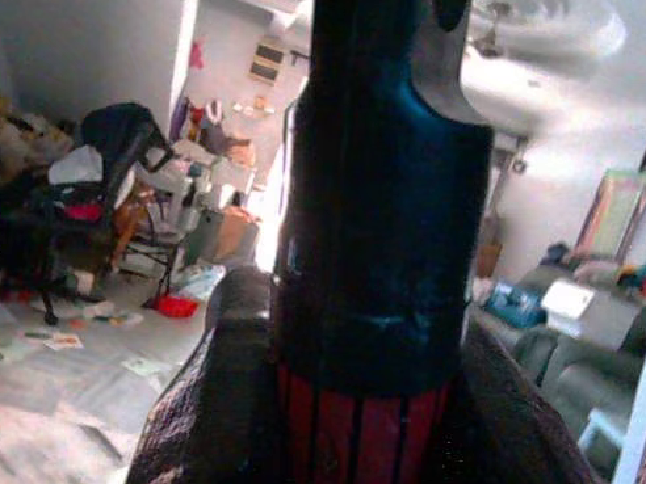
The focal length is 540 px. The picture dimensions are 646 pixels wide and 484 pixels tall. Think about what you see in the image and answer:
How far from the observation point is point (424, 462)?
0.206 ft

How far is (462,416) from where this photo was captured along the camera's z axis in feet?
0.200

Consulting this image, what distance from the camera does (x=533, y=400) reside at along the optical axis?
0.062m

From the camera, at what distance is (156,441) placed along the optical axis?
0.057 metres

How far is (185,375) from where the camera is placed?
0.066 m

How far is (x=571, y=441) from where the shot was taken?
58mm

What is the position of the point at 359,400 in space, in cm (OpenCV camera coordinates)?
(0.4, 1.8, 5.9)

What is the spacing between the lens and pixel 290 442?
0.063 metres

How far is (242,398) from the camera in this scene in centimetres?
6.0

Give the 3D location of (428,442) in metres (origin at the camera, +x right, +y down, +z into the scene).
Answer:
(0.012, 0.023, 0.062)

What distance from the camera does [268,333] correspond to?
0.070 m

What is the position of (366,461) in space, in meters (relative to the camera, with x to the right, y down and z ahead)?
(0.005, 0.025, 0.061)
